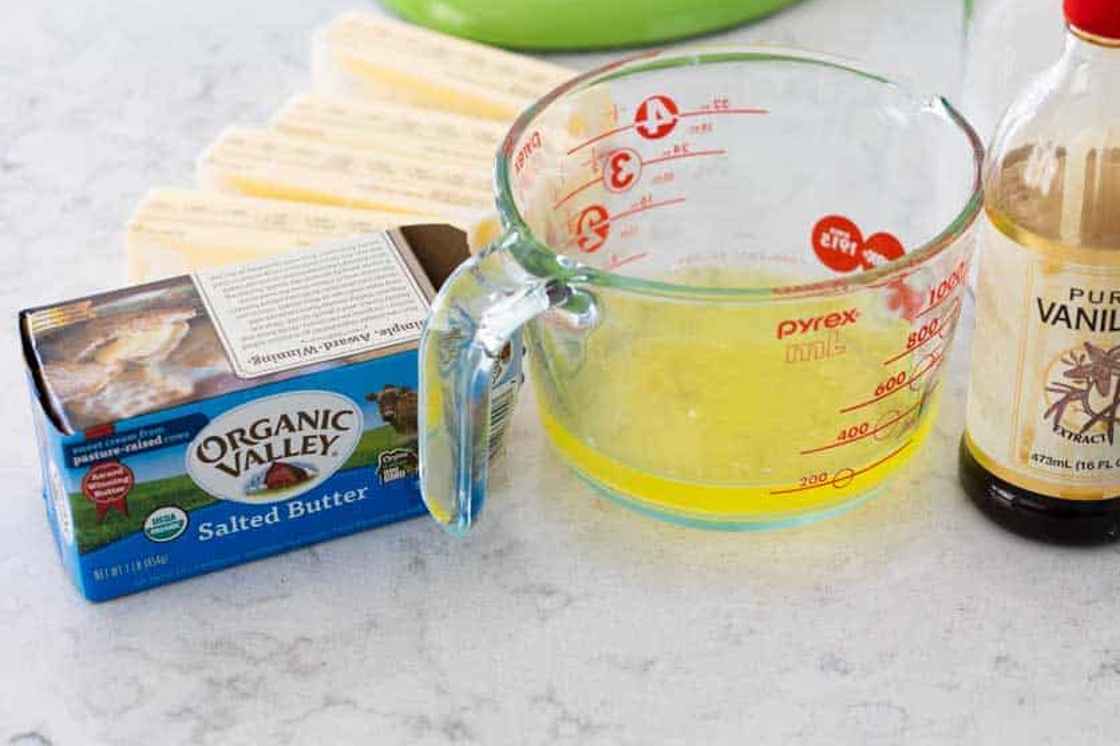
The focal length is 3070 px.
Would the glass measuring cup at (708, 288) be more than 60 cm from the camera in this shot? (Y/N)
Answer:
Y
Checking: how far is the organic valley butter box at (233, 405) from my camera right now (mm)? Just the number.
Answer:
893
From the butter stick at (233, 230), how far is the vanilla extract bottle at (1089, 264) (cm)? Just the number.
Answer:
29.3
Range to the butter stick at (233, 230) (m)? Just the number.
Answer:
0.998
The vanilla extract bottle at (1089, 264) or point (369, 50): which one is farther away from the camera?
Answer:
point (369, 50)
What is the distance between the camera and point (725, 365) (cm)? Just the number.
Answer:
91.9
